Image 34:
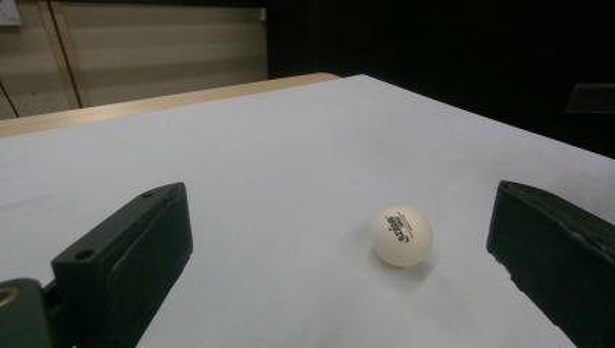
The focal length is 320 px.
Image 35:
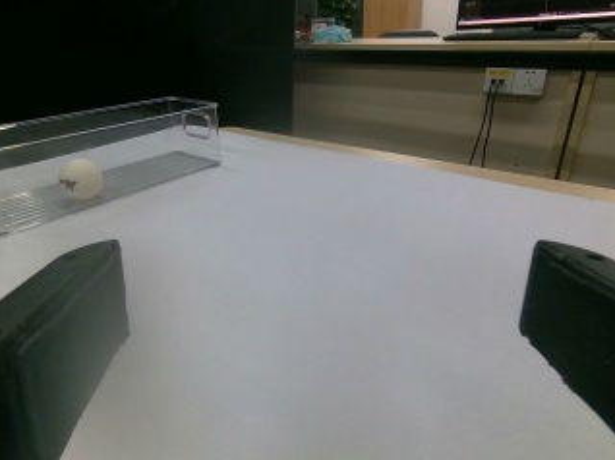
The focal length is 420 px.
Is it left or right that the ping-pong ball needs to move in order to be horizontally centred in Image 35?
right

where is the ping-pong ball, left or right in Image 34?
right

